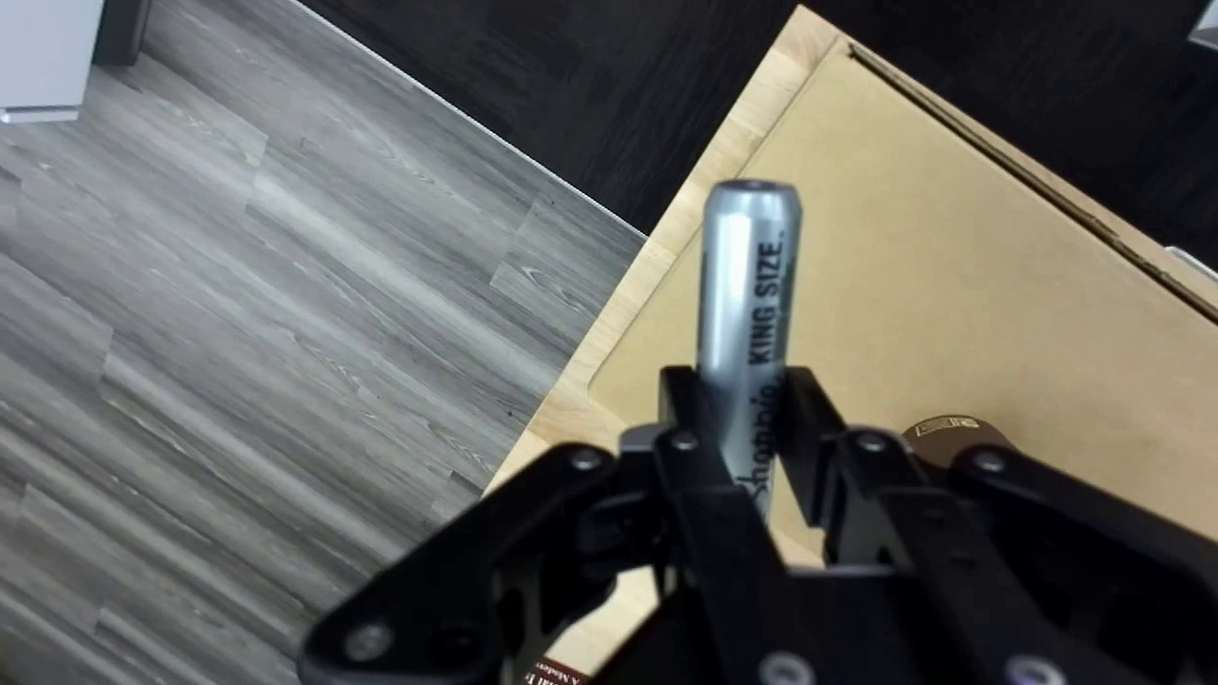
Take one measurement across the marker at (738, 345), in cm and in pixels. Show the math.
True span ≈ 1.9 cm
Edge pixels: (698, 342), (785, 350)
Apparent span = √((785 - 698)² + (350 - 342)²) = 87 px
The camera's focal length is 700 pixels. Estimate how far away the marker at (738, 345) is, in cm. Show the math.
Distance = focal length · true span / apparent span = 700 · 1.9 / 87 = 15.3 cm
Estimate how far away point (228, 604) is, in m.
1.92
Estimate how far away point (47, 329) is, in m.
1.70
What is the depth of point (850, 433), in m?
0.13
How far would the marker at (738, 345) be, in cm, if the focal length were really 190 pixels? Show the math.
Distance = focal length · true span / apparent span = 190 · 1.9 / 87 = 4.1 cm
